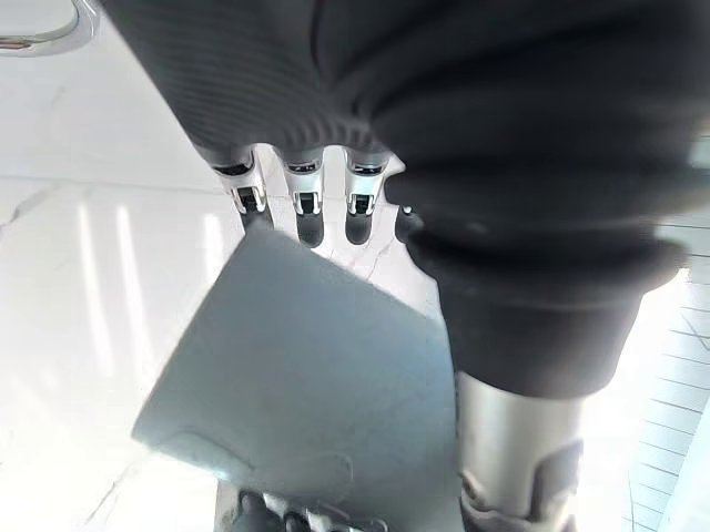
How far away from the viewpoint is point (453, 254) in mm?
62

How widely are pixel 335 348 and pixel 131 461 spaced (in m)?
0.707

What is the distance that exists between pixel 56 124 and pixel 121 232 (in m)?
0.151

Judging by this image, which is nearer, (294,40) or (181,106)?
(294,40)

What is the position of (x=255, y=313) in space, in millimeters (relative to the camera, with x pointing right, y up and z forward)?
(-28, -10, 87)

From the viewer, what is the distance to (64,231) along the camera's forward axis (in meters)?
0.445

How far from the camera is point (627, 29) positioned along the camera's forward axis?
3.4 centimetres

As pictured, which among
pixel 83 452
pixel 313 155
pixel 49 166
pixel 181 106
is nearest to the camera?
pixel 181 106

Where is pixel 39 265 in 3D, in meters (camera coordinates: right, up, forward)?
(-0.422, 0.014, 0.431)

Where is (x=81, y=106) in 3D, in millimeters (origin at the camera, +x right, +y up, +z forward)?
(-367, 219, 431)

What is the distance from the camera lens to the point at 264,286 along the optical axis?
0.089m

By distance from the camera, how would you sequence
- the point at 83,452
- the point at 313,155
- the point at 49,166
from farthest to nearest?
the point at 83,452 > the point at 49,166 > the point at 313,155

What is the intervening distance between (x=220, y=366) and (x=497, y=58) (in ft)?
0.272

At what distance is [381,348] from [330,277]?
24 mm

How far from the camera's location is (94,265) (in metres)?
0.479

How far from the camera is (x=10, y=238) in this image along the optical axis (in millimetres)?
404

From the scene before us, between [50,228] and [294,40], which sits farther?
[50,228]

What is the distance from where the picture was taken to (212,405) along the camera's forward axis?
8.2cm

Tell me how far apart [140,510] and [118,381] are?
0.249 meters

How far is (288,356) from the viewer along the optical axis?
85 millimetres

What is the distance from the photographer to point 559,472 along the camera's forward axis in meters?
0.068

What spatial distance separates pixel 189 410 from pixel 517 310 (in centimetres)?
7.8

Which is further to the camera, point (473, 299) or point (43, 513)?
point (43, 513)
